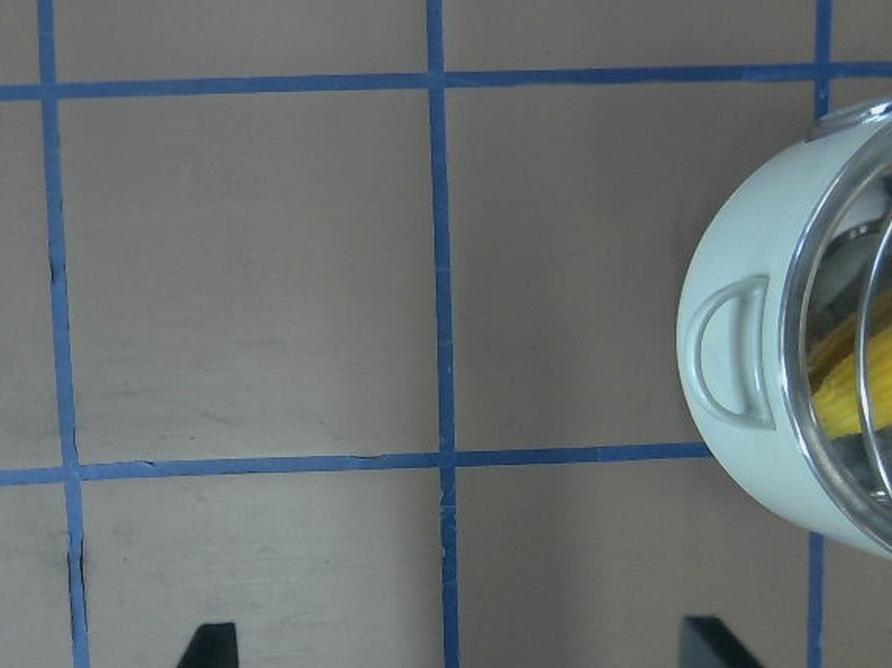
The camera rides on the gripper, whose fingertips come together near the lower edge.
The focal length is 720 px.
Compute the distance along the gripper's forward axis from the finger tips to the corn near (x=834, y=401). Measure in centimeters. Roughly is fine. 23 cm.
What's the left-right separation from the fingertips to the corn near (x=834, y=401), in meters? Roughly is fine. 0.22 m right.
